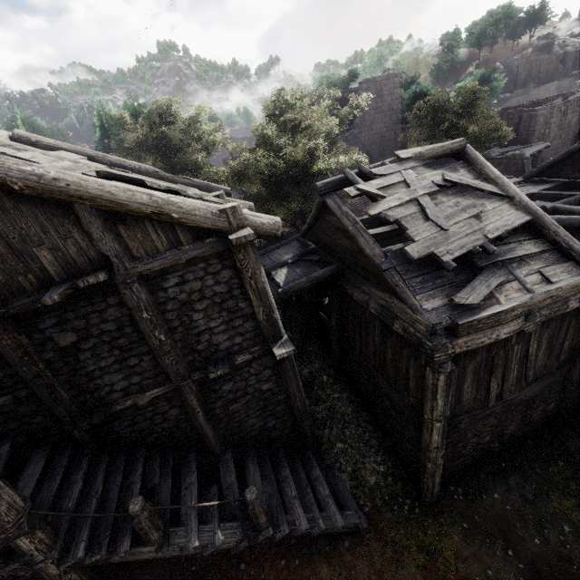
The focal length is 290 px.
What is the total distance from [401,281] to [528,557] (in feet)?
23.7

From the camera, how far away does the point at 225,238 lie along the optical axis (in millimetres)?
6109

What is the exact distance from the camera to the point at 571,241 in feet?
24.5

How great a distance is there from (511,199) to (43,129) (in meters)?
52.0

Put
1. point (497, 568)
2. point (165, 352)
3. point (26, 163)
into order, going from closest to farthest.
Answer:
point (26, 163)
point (165, 352)
point (497, 568)

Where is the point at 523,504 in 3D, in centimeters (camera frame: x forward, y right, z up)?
(777, 626, -575)

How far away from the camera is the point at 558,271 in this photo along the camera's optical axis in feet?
23.7

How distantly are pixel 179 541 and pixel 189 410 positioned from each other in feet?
8.17

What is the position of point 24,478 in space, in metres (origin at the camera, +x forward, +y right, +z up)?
(5.70, -5.21, -3.70)

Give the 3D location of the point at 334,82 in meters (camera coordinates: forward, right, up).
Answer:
(31.97, 4.95, 22.83)

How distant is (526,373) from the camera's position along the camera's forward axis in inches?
298

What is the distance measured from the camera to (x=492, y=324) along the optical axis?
21.7 ft

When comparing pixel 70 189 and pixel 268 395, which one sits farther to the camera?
pixel 268 395

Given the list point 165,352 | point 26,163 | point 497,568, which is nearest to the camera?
point 26,163

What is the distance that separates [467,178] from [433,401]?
6643 mm

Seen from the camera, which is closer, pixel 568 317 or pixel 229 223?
pixel 229 223

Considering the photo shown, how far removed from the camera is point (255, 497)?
6.10m

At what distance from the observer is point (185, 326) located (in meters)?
6.54

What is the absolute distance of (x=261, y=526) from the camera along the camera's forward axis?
6508 millimetres

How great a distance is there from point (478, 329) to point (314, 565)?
284 inches

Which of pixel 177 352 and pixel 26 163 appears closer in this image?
pixel 26 163

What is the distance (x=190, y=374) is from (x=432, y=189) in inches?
318

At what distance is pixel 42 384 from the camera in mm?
5895
